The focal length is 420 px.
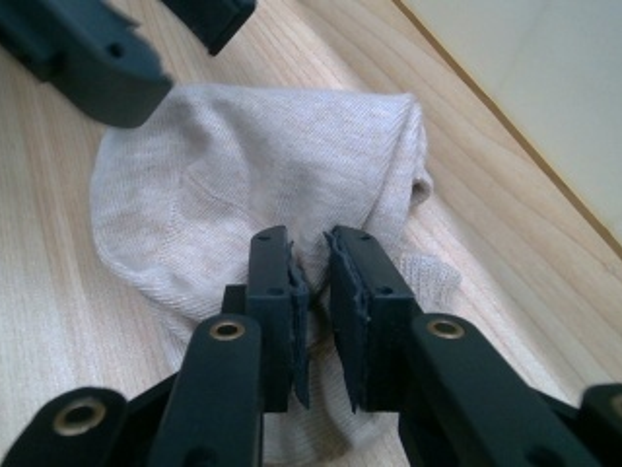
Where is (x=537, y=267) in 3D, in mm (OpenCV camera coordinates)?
(67, 10, 132)

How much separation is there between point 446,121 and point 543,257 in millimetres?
58

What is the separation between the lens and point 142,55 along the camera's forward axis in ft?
0.254

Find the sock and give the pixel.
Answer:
(251, 166)

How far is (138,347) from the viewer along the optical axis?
0.351 feet

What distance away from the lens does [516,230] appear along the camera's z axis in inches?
5.42

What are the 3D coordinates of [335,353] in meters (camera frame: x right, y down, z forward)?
(0.005, 0.027, 0.097)

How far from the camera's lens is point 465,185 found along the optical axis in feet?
0.476

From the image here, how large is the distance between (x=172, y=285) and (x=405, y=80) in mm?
123

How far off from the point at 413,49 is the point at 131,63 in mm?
134

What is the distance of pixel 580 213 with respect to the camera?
14.3 cm

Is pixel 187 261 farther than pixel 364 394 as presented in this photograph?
Yes

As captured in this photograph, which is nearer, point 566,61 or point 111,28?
point 111,28

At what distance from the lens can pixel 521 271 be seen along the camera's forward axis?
0.430 ft

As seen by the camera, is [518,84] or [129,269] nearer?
[129,269]

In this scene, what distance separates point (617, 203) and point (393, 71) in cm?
8.8

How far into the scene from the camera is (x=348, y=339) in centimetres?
7.8

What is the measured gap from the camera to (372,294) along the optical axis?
0.227 feet
